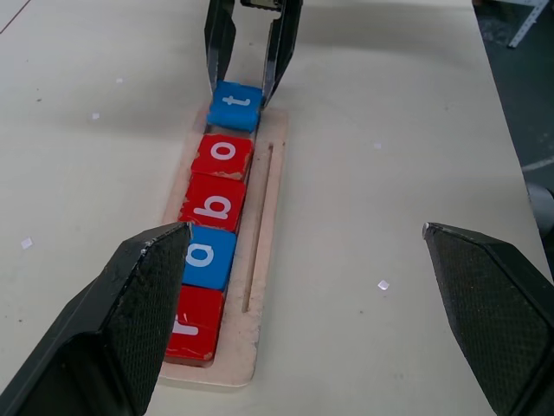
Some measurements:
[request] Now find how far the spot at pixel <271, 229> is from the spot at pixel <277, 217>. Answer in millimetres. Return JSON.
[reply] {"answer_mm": 10}
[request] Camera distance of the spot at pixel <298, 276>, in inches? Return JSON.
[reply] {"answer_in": 6.8}
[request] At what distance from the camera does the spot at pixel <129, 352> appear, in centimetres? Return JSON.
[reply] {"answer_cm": 6.5}
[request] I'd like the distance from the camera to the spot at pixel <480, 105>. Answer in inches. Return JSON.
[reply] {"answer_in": 9.9}
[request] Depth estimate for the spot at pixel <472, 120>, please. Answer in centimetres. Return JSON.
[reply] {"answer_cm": 24.3}
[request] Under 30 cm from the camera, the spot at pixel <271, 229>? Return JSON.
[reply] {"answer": true}
